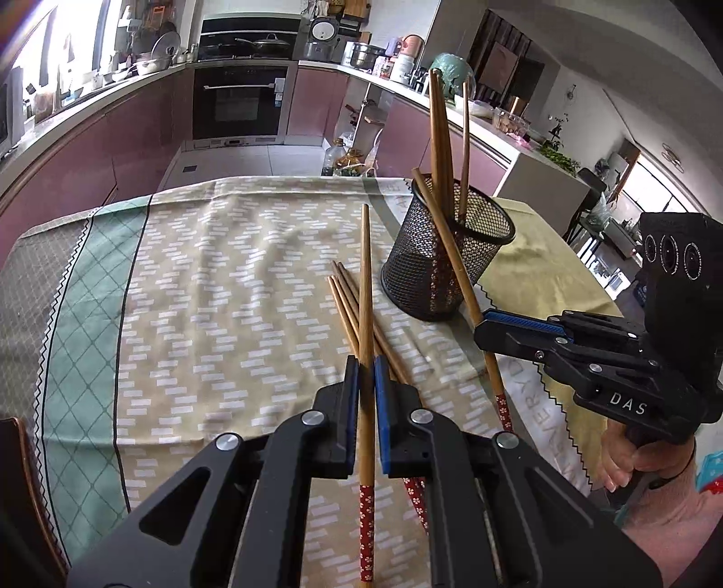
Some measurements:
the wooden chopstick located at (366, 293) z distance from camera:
16 centimetres
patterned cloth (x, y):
(203, 280)
